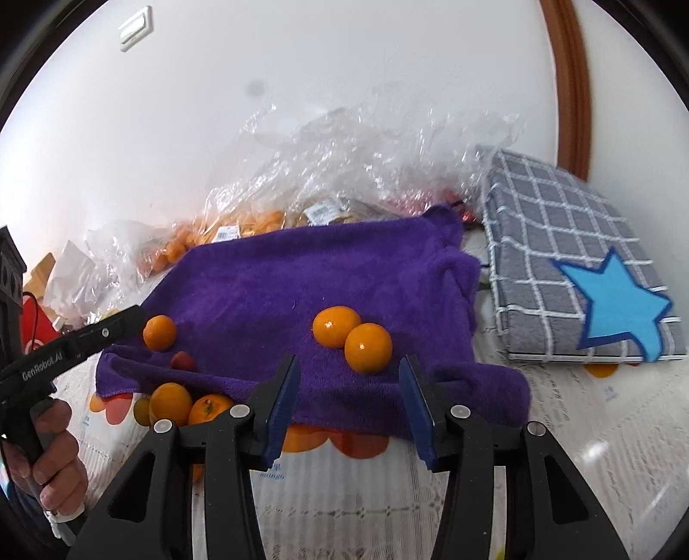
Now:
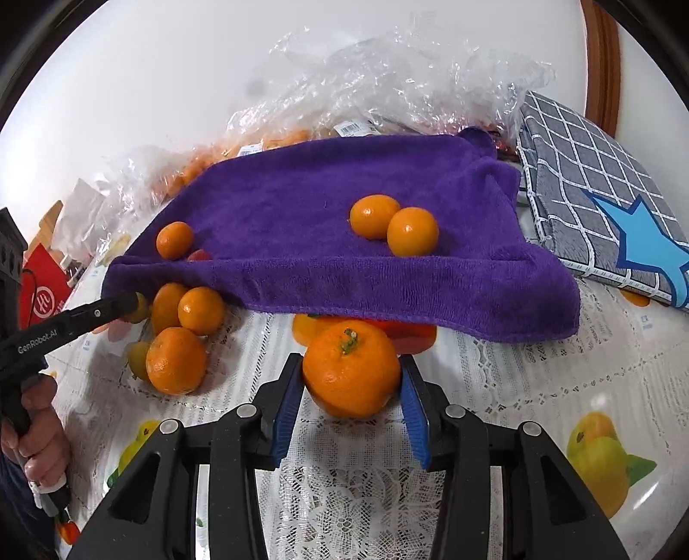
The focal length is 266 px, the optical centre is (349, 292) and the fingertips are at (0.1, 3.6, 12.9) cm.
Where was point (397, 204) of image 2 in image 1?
[356, 316]
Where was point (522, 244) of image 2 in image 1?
[467, 365]
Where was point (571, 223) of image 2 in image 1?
[532, 308]
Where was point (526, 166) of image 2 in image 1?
[491, 244]
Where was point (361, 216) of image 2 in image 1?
[323, 329]
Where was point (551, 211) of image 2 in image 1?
[512, 299]
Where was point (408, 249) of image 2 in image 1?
[364, 364]
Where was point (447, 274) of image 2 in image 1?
[394, 398]
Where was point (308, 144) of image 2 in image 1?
[279, 233]
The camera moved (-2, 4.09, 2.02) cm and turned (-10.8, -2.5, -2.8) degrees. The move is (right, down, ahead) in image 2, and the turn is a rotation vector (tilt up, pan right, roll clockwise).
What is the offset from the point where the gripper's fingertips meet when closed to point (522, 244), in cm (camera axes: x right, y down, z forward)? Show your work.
In image 1: (467, 365)
Lens distortion: too large to triangulate
Depth by eye ≈ 11.3 cm
Right of the camera ≈ 8.8 cm
Down from the camera ≈ -2.4 cm
From the fingertips = (right, down, depth) − fingertips = (8.8, -2.4, 11.3) − (0.1, 3.6, 12.9) = (8.7, -6.0, -1.6) cm
Between the fingers? no
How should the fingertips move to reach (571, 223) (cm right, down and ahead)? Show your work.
In image 1: (532, 308)
Lens distortion: too large to triangulate
Depth by eye ≈ 14.6 cm
Right of the camera ≈ 17.0 cm
Down from the camera ≈ -5.3 cm
From the fingertips = (right, down, depth) − fingertips = (17.0, -5.3, 14.6) − (0.1, 3.6, 12.9) = (16.9, -8.9, 1.7) cm
Between the fingers? no
